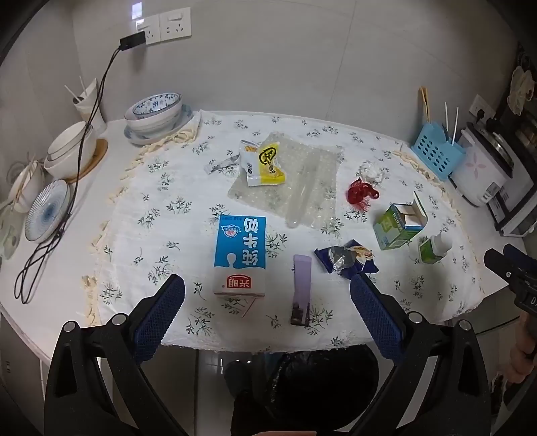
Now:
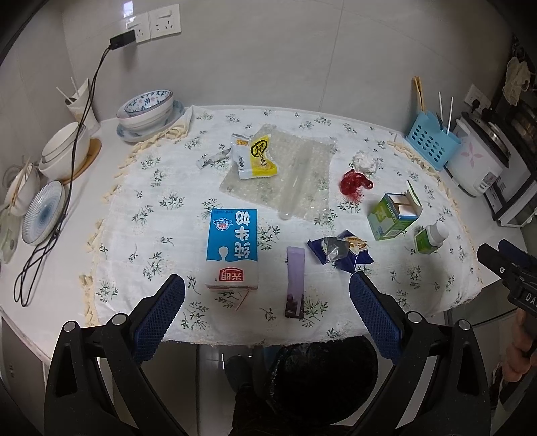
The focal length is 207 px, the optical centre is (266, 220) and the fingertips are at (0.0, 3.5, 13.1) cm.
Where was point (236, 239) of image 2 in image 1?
[244, 246]
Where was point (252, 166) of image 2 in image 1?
[260, 174]
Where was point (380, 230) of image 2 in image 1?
[385, 240]
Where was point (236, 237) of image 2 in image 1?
[244, 244]
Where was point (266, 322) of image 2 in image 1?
[272, 329]
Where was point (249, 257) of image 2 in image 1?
[257, 264]
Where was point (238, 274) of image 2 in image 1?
[246, 281]
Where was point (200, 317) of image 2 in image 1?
[205, 323]
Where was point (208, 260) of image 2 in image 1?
[216, 266]
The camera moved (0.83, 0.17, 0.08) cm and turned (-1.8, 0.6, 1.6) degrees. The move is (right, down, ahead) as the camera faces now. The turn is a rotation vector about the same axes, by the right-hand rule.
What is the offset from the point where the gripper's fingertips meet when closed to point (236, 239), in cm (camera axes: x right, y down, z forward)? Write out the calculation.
In image 1: (244, 246)
Lens distortion: small
Without the rotation = (244, 246) rotated by (1.8, -0.6, -1.6) degrees = (243, 240)
Disparity in x = 243 - 236 = 7 px, too small to triangulate
Depth ≈ 26.3 cm
Right of the camera = (x - centre x) * depth / focal length = (236 - 266) * 26.3 / 207 = -3.8 cm
Down from the camera = (y - centre y) * depth / focal length = (239 - 220) * 26.3 / 207 = 2.4 cm
From the fingertips = (right, down, depth) - fingertips = (-3.8, 2.4, 26.3) - (0.0, 3.5, 13.1) = (-3.8, -1.1, 13.2) cm
Would the fingertips close on that exact spot? no
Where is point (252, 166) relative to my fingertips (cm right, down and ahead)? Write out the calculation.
In image 1: (260, 174)
Lens distortion: small
Without the rotation = (260, 174) rotated by (1.8, -0.6, -1.6) degrees = (256, 167)
Disparity in x = 256 - 252 = 4 px, too small to triangulate
Depth ≈ 36.0 cm
Right of the camera ≈ -2.6 cm
Down from the camera ≈ -9.6 cm
From the fingertips = (right, down, depth) - fingertips = (-2.6, -9.6, 36.0) - (0.0, 3.5, 13.1) = (-2.6, -13.1, 22.9) cm
Would the fingertips close on that exact spot? no
